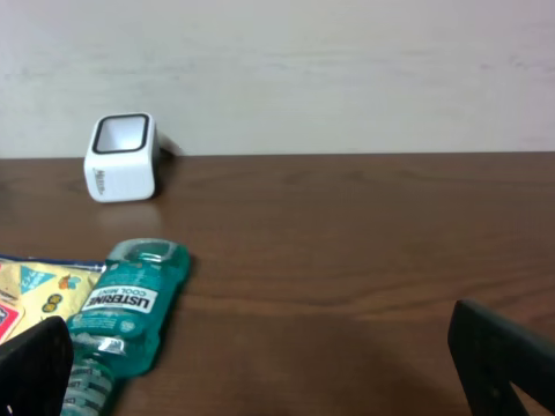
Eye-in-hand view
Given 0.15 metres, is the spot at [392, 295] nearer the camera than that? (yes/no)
No.
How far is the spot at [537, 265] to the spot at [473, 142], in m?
Taking depth into account, the spot at [537, 265] and the spot at [473, 142] are 0.267 metres apart.
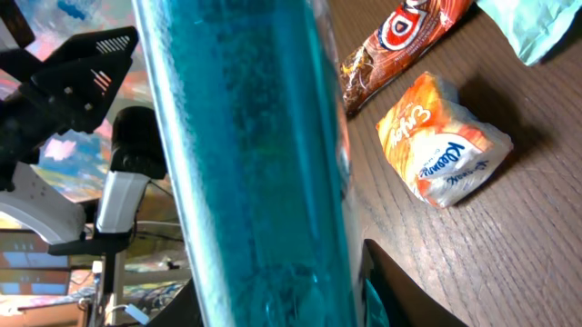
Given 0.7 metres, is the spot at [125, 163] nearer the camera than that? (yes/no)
Yes.
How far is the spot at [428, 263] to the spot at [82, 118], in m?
Taking depth into account, the spot at [428, 263] and the spot at [82, 118] are 0.328 metres apart.
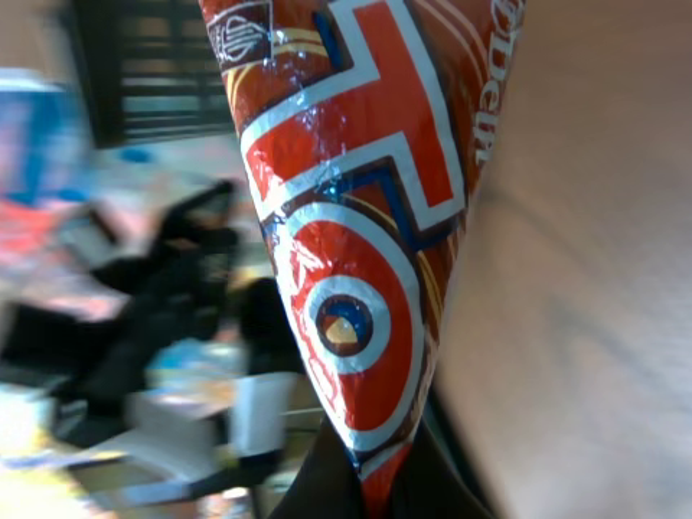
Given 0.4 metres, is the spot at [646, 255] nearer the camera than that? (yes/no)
Yes.
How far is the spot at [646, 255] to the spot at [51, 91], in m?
Taking depth into account, the spot at [646, 255] and the spot at [51, 91] are 0.893 metres apart.
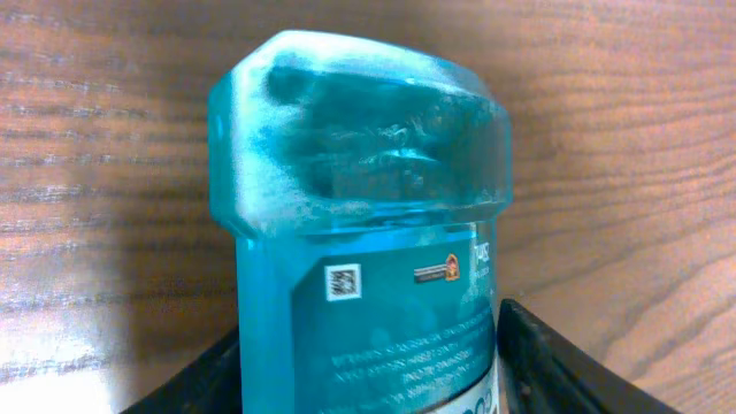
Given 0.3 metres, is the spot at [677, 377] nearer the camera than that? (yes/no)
Yes.
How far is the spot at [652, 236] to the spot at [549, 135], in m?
Taking depth into account, the spot at [652, 236] and the spot at [549, 135] are 0.070 metres apart.
